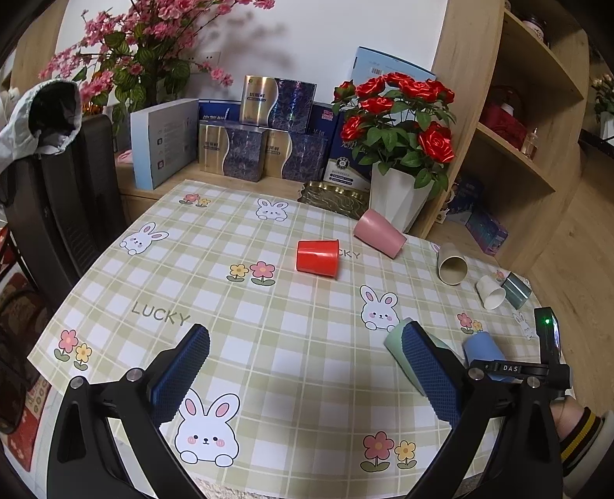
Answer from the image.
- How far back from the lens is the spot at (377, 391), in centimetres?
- ~26.3 cm
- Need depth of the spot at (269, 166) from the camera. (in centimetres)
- ~74.4 cm
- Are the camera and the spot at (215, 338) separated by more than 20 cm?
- Yes
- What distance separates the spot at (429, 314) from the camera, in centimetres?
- ~39.1 cm
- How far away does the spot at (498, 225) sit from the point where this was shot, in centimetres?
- ~67.6 cm
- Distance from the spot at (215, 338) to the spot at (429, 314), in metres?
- ~0.364 m
